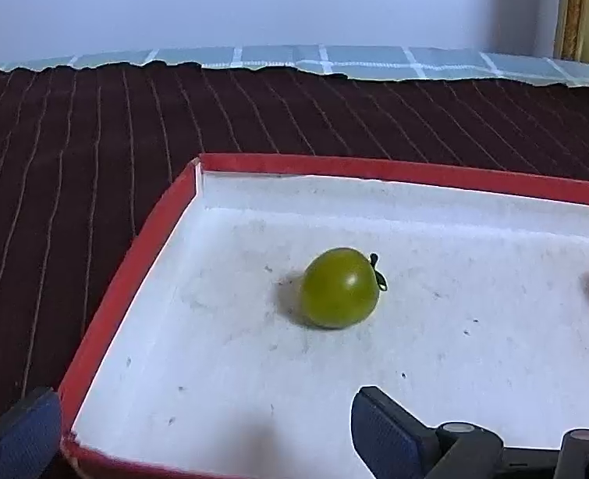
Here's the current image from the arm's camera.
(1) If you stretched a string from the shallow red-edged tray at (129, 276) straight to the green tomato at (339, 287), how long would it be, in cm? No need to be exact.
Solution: around 9 cm
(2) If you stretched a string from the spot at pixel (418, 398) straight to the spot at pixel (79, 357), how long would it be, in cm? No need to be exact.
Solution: around 13 cm
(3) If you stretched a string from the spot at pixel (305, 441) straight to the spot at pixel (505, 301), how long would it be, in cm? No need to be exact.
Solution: around 12 cm
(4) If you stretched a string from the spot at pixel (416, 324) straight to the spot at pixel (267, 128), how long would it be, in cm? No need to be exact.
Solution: around 21 cm
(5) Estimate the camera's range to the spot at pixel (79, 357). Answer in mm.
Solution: around 192 mm
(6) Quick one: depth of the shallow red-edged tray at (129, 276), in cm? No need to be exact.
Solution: around 24 cm
